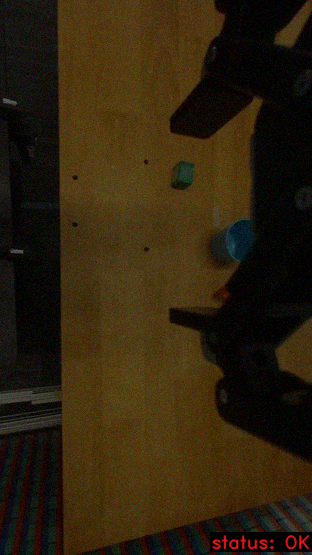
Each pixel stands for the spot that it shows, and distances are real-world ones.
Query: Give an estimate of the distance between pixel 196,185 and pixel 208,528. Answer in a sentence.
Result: The real-world distance between pixel 196,185 and pixel 208,528 is approximately 67.5 cm.
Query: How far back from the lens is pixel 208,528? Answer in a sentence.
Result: Pixel 208,528 is at a depth of 63.4 cm.
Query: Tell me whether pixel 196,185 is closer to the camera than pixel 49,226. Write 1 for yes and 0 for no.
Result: 1
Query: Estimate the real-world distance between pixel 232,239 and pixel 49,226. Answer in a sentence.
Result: Going straight from pixel 232,239 to pixel 49,226 covers 88.3 cm.
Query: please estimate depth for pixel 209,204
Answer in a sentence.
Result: The camera sees pixel 209,204 at a depth of 61.8 cm.
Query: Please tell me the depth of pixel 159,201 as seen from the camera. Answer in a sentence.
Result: Seen from the camera, pixel 159,201 lies at a depth of 59.1 cm.
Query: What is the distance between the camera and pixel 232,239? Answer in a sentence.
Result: From the lens, pixel 232,239 is about 62.3 cm away.
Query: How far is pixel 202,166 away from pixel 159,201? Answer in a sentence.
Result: From pixel 202,166 to pixel 159,201 it is 11.2 cm.
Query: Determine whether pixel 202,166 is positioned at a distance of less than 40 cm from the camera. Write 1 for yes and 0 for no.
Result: 0
